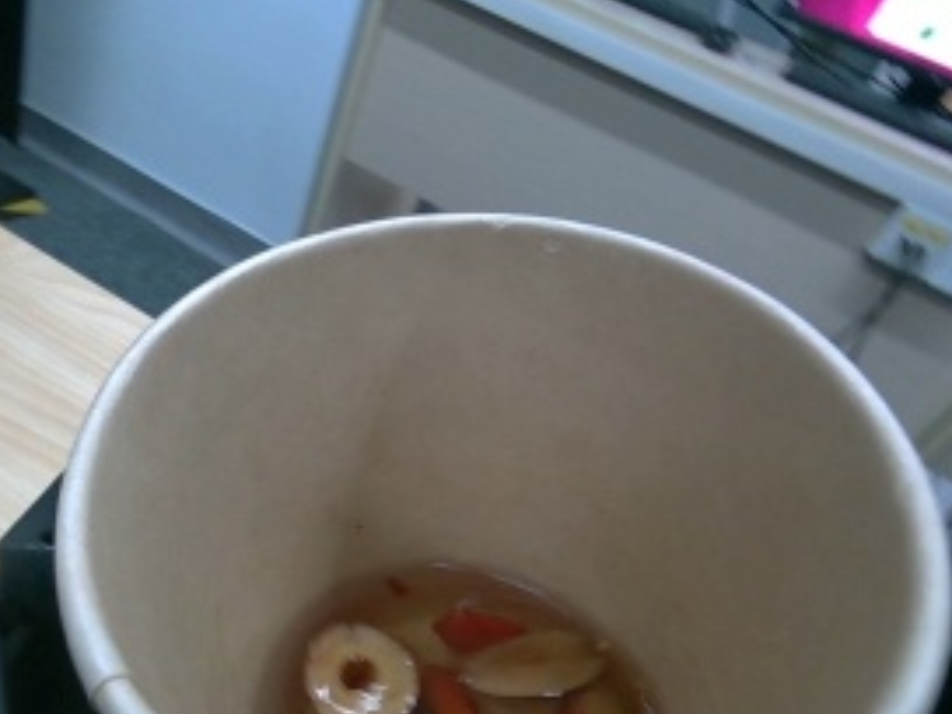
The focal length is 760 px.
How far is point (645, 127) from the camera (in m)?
1.230
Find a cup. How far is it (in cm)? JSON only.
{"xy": [505, 393], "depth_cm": 11.9}
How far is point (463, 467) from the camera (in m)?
0.131
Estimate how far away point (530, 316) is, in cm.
10.8
